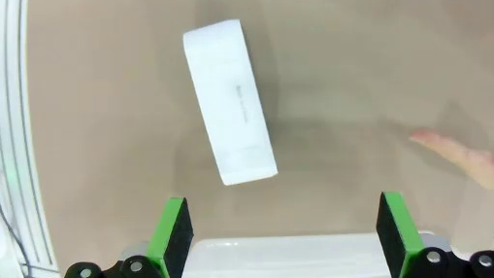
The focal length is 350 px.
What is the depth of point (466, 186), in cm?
39.0
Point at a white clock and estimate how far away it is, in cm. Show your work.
Position in the image: (231, 103)
Opposite edges: (209, 25), (248, 181)
Size in pixels = √((248 − 209)² + (181 − 25)²) = 161 px
True size ≈ 13.1 cm
Depth = focal length × true size ÷ size in pixels = 350 × 13.1 ÷ 161 = 28.5 cm
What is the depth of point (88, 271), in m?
0.086
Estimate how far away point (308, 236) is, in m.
0.380
